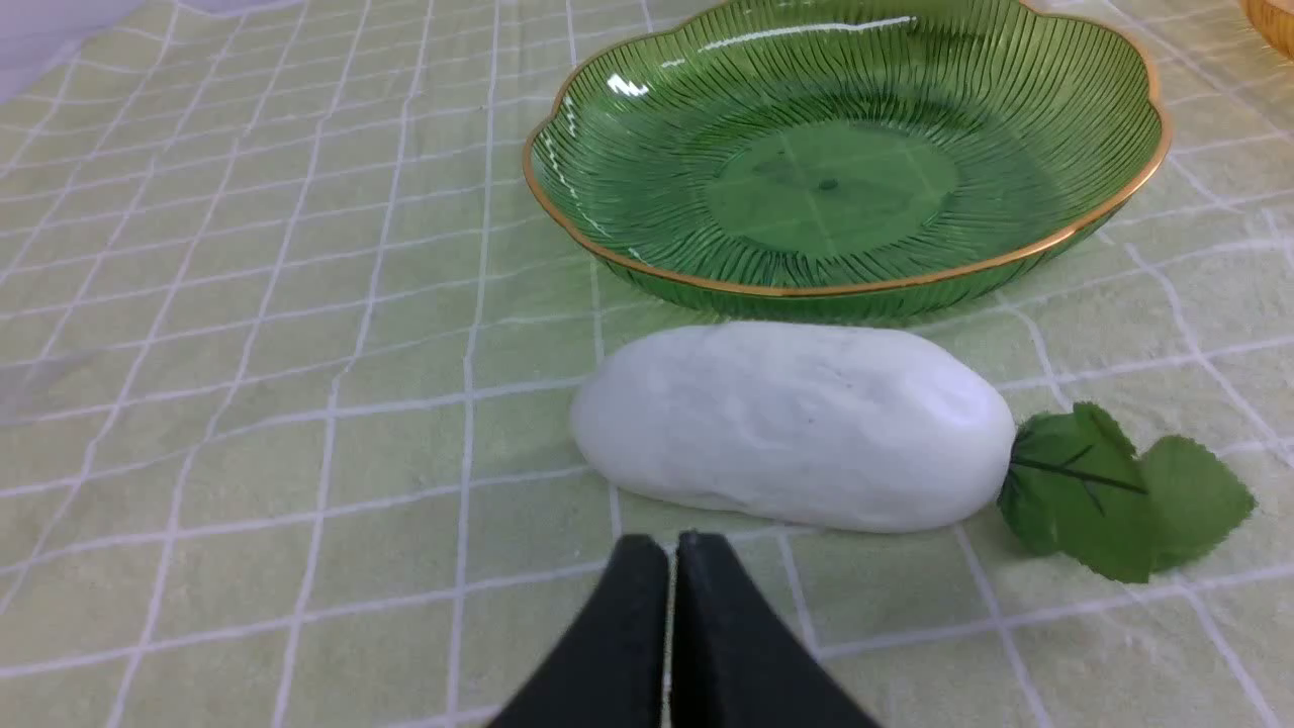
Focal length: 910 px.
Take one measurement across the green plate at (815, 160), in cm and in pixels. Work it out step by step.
Actual size ~ 23.1 cm
Edges: (524, 160), (1161, 160)
Size in the image = 1161 - 524 = 637 px
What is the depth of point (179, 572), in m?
0.285
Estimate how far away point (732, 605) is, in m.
0.094
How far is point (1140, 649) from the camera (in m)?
0.225
